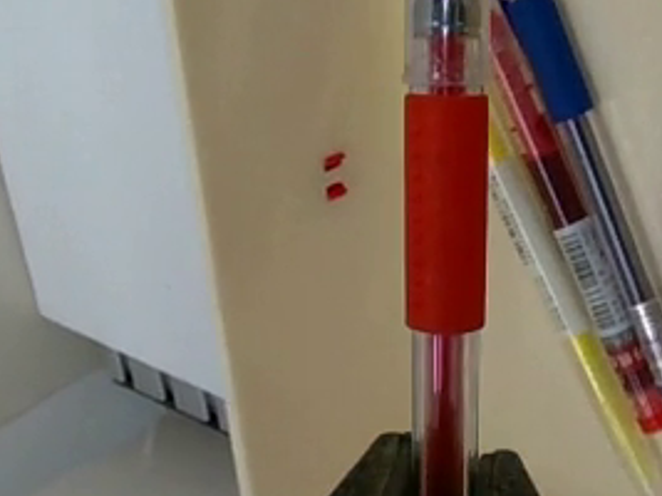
**Question:** Which is the more faraway one, the spot at (x=529, y=65) or the spot at (x=157, y=487)? Tell me briefly.
**Answer:** The spot at (x=157, y=487) is further.

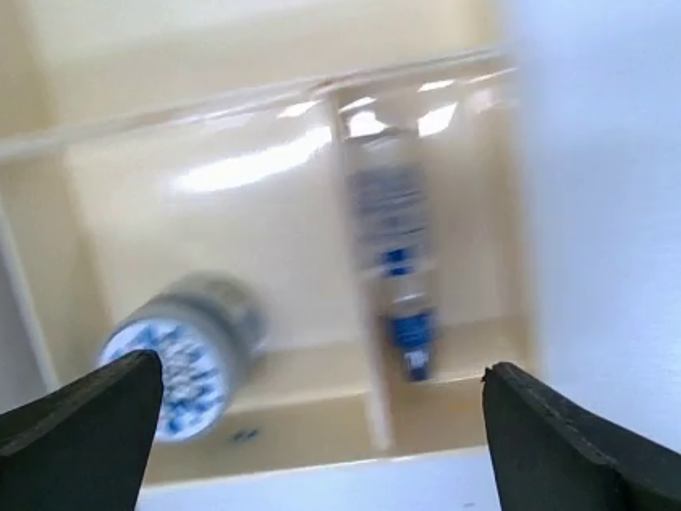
**Question:** Which is the more faraway one, the spot at (x=151, y=390) or the spot at (x=296, y=411)? Tell me briefly.
**Answer:** The spot at (x=296, y=411) is further.

